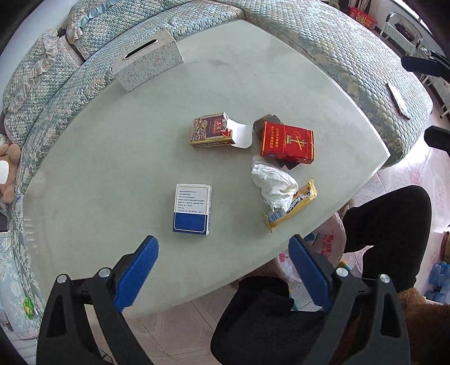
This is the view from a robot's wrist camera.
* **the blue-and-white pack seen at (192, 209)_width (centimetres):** 6
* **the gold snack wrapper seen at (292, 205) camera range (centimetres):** 26
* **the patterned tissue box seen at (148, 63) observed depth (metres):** 0.34
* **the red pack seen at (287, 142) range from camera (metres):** 0.25
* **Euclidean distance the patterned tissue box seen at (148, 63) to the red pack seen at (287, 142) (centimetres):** 41
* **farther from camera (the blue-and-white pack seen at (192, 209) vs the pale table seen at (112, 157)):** pale table
